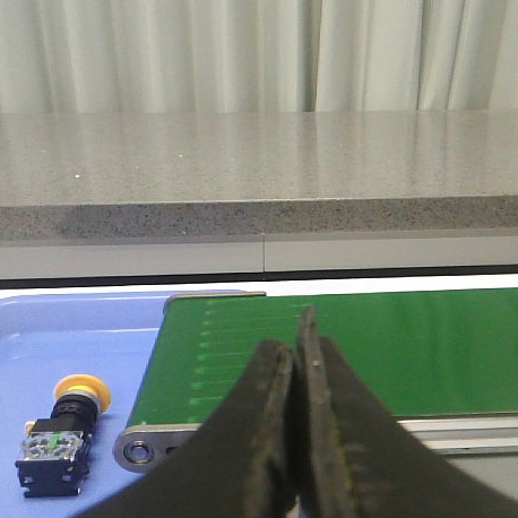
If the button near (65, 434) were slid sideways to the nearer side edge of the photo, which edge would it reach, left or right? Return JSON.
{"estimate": "left"}
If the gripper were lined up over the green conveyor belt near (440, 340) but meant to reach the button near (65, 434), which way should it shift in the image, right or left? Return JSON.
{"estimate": "left"}
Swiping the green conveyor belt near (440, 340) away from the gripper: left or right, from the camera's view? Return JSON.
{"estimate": "right"}
